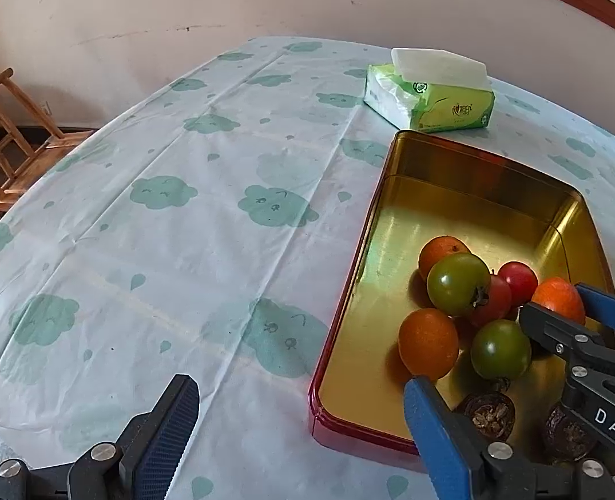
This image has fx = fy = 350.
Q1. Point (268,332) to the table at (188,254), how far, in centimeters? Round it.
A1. Around 9 centimeters.

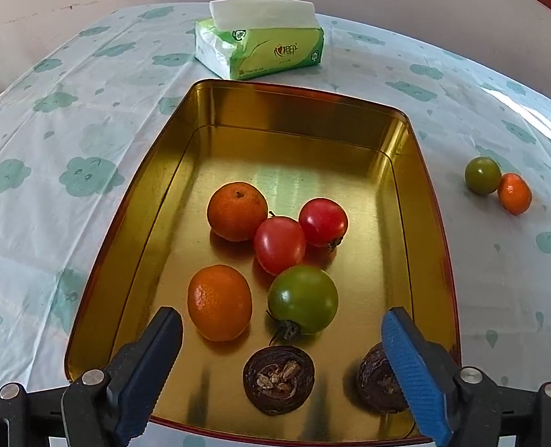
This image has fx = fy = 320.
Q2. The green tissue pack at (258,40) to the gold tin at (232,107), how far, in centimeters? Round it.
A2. Around 11 centimeters.

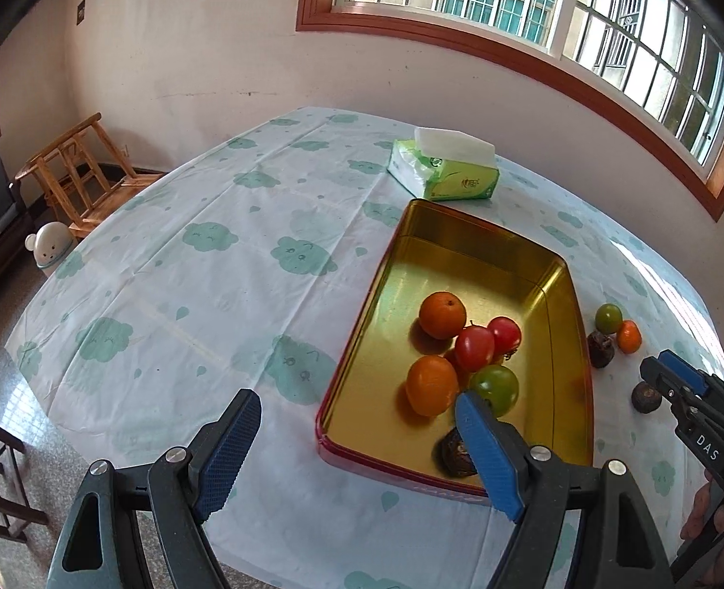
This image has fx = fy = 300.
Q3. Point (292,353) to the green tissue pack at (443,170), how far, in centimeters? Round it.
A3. Around 28 centimeters.

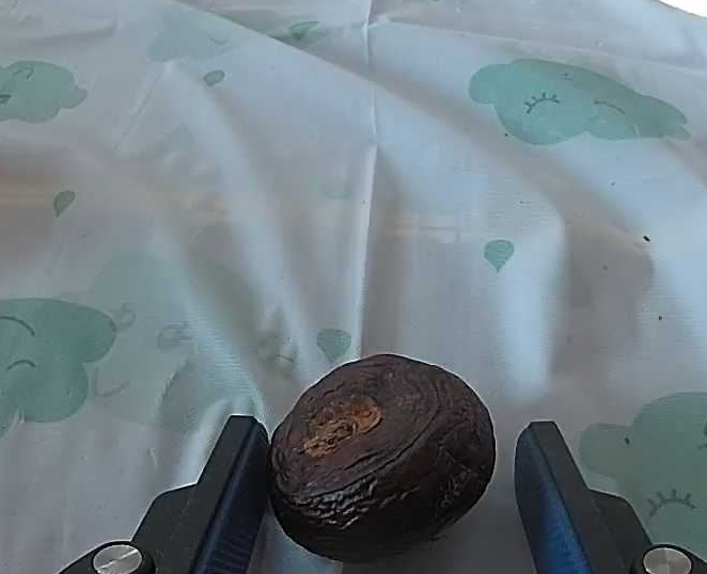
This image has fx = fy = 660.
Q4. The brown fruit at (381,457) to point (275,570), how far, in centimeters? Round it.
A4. Around 4 centimeters.

